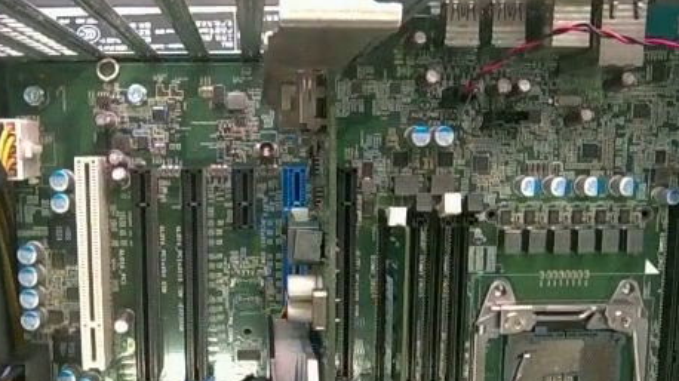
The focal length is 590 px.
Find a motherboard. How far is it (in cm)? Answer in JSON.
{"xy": [479, 218], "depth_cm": 24.3}
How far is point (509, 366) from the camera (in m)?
0.249
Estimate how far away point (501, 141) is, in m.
0.241
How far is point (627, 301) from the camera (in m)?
0.248
